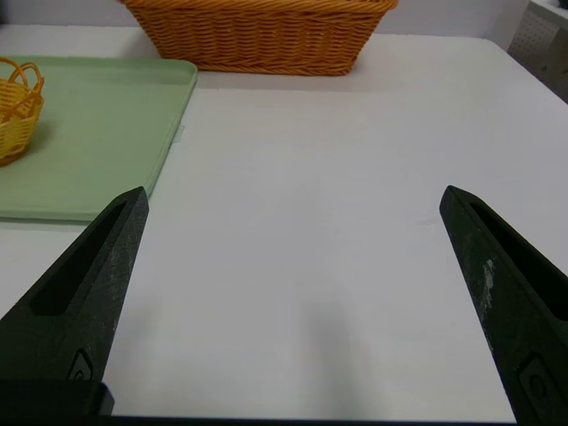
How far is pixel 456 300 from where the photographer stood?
0.224 m

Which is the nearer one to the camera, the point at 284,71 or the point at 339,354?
the point at 339,354

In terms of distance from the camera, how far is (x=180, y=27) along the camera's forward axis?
40.0 centimetres

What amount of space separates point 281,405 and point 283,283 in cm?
6.9

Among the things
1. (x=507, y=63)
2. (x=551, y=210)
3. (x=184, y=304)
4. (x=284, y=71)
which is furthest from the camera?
(x=507, y=63)

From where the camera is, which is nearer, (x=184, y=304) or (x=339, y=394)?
(x=339, y=394)

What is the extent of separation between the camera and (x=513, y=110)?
405 mm

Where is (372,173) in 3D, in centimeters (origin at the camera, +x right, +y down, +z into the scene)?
(7.0, -3.1, 31.1)

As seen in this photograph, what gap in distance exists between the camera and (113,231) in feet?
0.310

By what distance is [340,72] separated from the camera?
44.7cm

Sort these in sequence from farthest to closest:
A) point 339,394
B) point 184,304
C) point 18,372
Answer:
1. point 184,304
2. point 339,394
3. point 18,372

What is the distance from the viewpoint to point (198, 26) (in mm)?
398

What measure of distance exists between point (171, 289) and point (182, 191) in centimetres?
8.9

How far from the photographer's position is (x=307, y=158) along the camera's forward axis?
32.2cm

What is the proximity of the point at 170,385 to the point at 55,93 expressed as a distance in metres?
0.348

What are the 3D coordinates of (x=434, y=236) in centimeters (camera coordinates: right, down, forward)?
(10.0, 1.6, 26.1)

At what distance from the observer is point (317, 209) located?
0.275 meters

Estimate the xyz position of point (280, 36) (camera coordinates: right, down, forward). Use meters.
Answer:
(-0.004, -0.186, 0.407)

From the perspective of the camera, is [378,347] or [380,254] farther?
[380,254]

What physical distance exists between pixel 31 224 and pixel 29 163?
0.253ft

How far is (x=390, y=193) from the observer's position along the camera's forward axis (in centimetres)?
29.4

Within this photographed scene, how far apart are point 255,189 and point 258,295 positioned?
0.313ft

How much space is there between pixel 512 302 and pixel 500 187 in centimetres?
25.4
